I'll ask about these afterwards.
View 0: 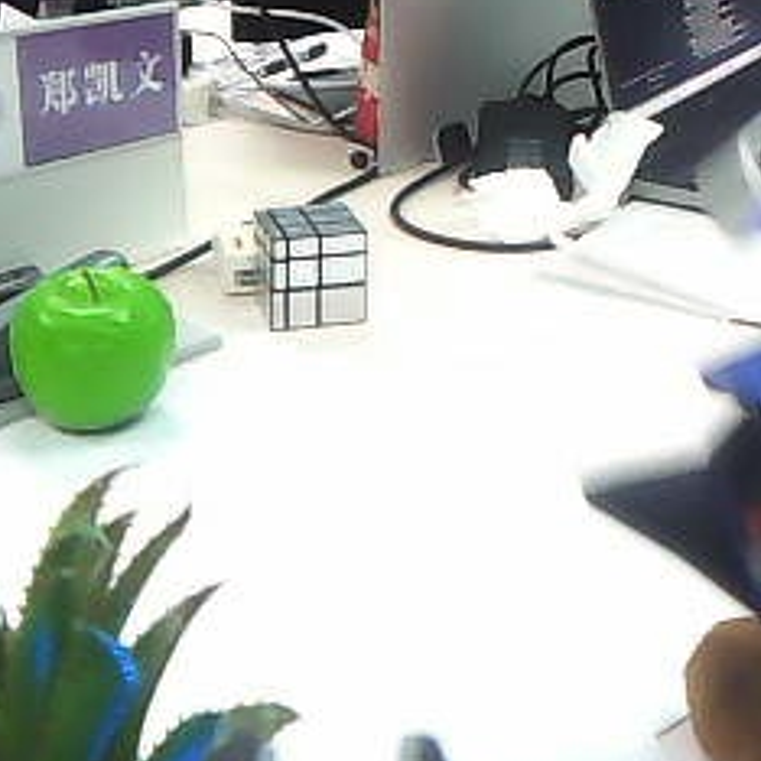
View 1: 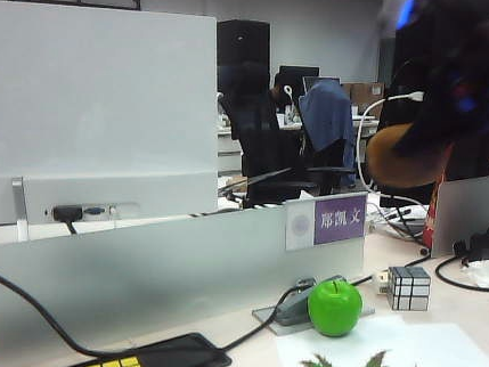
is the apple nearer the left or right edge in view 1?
right
